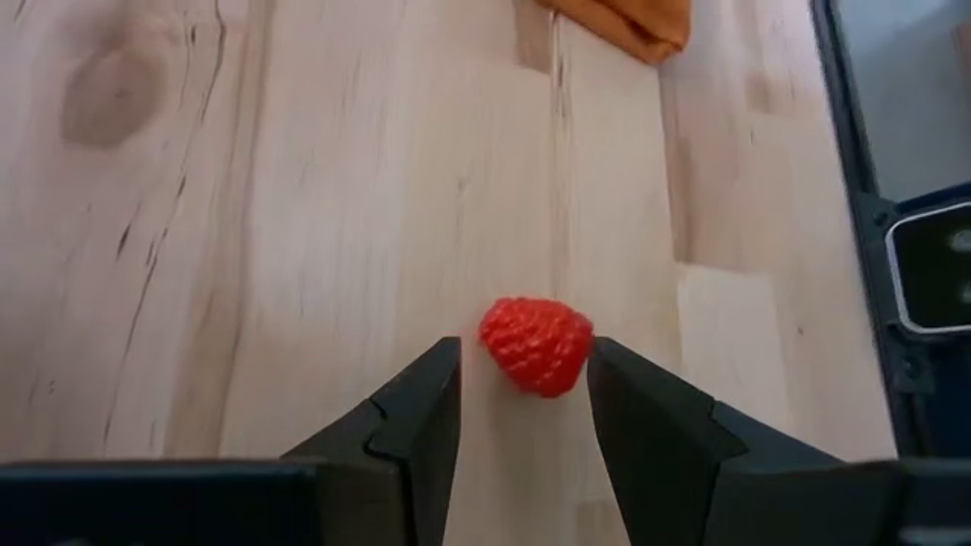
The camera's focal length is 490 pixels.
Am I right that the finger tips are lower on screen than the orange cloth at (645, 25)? Yes
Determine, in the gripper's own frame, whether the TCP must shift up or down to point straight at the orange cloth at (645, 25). Up
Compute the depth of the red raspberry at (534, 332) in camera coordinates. 11.4 cm
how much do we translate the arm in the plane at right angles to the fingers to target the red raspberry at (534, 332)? Right 0.0 cm; up 0.5 cm
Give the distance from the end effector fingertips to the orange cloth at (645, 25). 13.0 cm
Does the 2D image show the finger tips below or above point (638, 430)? Above
